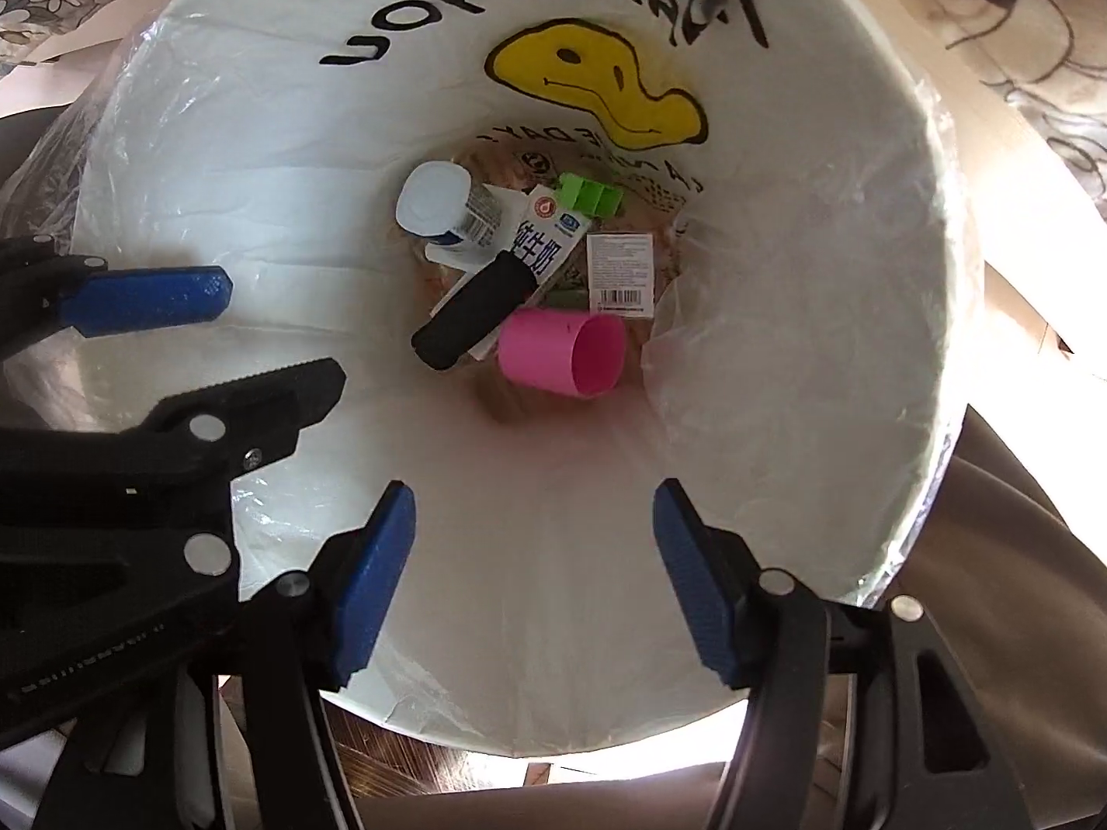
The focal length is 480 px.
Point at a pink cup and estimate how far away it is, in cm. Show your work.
Location: (562, 354)
Opposite edges: (497, 344), (624, 360)
Apparent span = sqrt((624 - 497)^2 + (360 - 344)^2) = 128 px
True span: about 8.0 cm
Distance from the camera = focal length * true span / apparent span = 480 * 8.0 / 128 = 30.0 cm
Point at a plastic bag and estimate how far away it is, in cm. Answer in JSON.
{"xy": [808, 271], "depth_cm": 11.0}
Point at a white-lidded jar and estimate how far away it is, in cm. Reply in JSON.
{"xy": [432, 197], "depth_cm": 25.5}
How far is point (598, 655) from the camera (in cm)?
14.0
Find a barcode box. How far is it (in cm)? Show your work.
Location: (621, 271)
Opposite edges: (620, 233), (620, 316)
Apparent span = 316 - 233 = 83 px
True span: about 5.2 cm
Distance from the camera = focal length * true span / apparent span = 480 * 5.2 / 83 = 30.1 cm
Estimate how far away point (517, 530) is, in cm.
21.6
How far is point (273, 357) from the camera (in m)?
0.193
